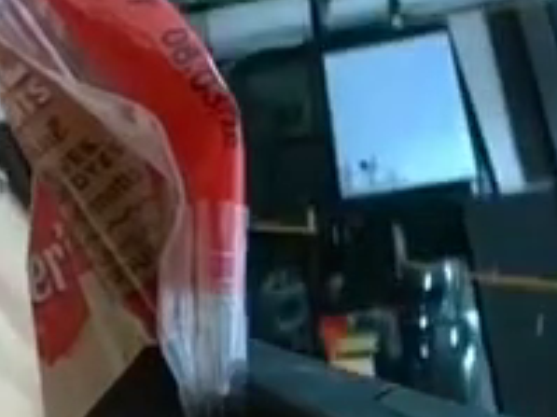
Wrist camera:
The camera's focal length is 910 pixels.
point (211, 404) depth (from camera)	3.3 inches
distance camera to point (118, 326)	4.0 inches
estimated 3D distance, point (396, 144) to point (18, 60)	168.6 inches
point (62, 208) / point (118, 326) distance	0.6 inches
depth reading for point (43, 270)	4.3 inches
